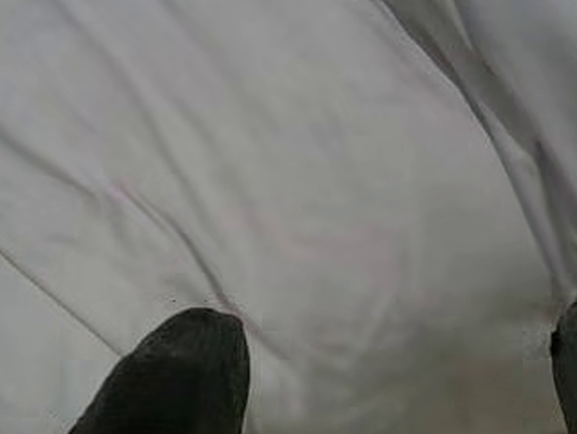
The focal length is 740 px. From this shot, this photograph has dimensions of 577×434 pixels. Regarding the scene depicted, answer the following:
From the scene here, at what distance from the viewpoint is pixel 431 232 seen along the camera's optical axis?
0.303 metres

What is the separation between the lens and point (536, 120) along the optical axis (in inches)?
11.89

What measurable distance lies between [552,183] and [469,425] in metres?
0.149

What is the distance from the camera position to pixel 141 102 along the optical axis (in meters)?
0.306

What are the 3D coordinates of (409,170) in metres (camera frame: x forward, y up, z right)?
(0.305, 0.019, 0.051)

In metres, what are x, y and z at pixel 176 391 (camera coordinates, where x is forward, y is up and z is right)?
(0.076, -0.018, -0.012)

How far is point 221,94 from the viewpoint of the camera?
0.308m

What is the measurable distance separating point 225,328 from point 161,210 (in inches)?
8.16

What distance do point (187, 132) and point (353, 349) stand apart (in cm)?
11.3

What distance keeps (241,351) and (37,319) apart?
207mm

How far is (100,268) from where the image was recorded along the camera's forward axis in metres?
0.292

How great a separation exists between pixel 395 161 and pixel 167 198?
94mm

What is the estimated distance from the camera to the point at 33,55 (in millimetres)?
310

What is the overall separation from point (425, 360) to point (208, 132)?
137mm

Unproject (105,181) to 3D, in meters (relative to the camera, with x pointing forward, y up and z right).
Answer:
(0.298, 0.014, -0.072)

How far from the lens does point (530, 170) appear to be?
30.6cm

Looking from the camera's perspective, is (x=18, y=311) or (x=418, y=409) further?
(x=418, y=409)

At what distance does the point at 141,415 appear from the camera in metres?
0.072

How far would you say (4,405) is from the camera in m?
0.282
